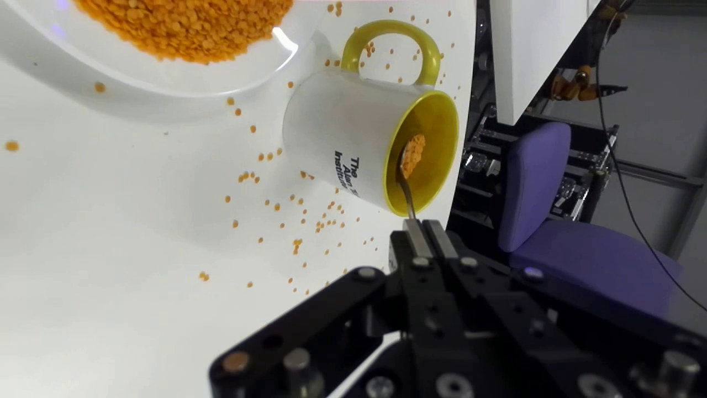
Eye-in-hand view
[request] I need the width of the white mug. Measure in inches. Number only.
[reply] 4.4
